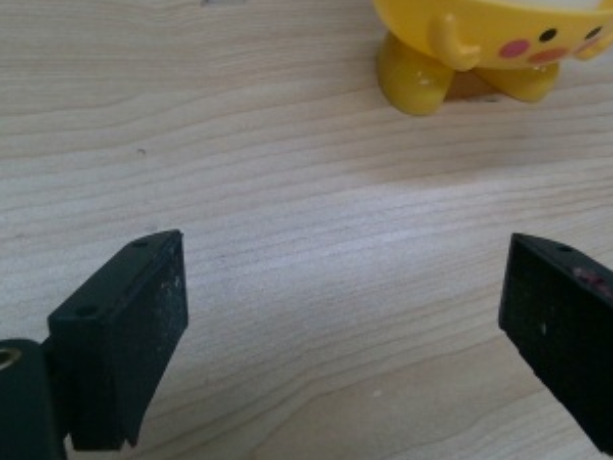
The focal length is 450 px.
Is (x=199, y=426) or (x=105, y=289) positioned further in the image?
(x=199, y=426)

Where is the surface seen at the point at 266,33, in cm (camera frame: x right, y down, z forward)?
(-1.8, -8.6, 19.5)

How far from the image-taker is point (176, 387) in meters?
0.12

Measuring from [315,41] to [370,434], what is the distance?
161 millimetres

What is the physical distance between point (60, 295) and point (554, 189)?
0.620 ft

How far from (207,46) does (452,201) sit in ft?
0.39

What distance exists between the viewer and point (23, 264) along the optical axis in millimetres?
128

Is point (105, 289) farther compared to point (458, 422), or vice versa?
point (458, 422)

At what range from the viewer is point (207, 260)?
14.0 centimetres

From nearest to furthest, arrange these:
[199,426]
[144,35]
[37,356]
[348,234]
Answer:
[37,356] → [199,426] → [348,234] → [144,35]

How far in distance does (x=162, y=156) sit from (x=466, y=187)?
0.12 m

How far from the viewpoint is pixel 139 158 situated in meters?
0.15

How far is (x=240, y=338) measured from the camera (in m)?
0.13

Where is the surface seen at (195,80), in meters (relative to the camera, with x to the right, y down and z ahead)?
(-0.044, -0.059, 0.174)

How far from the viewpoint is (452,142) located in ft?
0.61

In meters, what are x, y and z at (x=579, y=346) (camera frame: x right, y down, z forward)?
(0.047, 0.020, 0.076)

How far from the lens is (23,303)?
123mm

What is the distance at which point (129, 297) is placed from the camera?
0.07 m

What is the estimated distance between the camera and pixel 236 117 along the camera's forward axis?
0.17 m

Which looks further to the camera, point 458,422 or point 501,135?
point 501,135

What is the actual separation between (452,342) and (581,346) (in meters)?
0.07

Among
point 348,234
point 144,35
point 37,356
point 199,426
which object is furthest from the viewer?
point 144,35

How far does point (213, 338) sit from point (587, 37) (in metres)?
0.17
